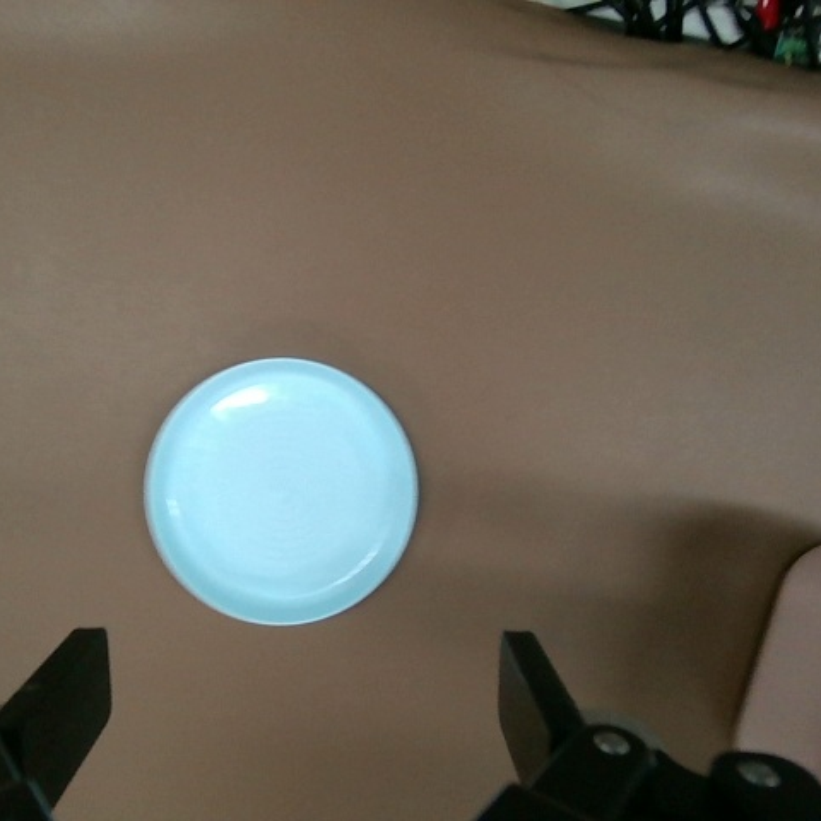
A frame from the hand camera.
50 centimetres wide hole, the light blue plate pass or not
Answer: Yes.
